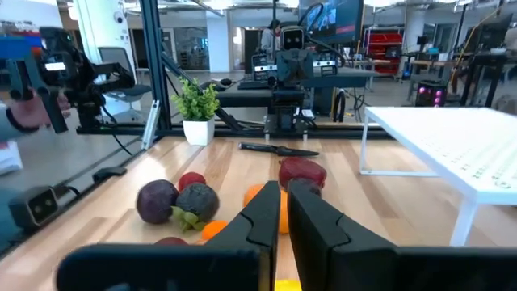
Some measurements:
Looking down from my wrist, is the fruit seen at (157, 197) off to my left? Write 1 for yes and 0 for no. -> 1
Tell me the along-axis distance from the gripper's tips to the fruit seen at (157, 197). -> Estimated 9.0 inches.
